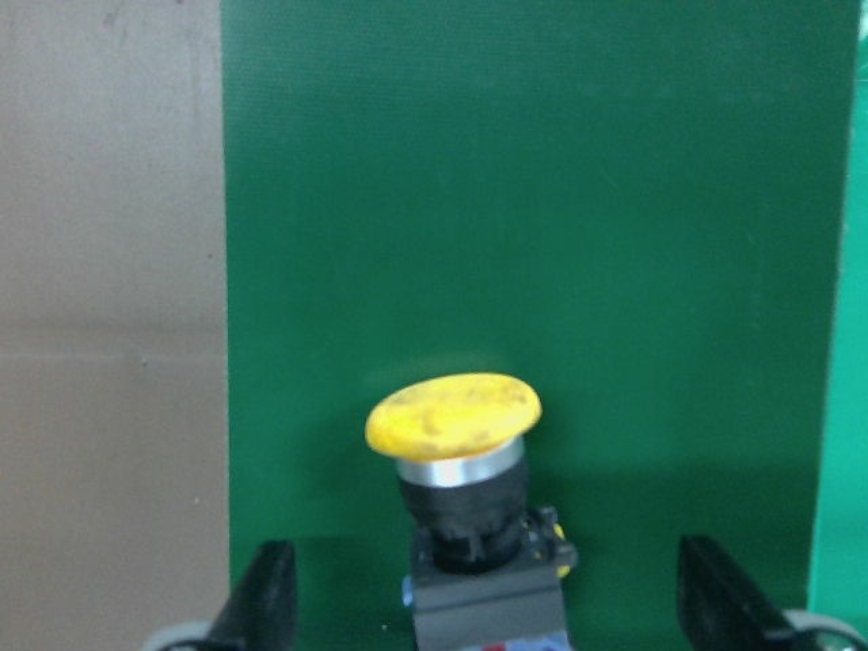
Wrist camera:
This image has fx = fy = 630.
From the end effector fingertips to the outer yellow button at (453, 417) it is 4.7 cm.
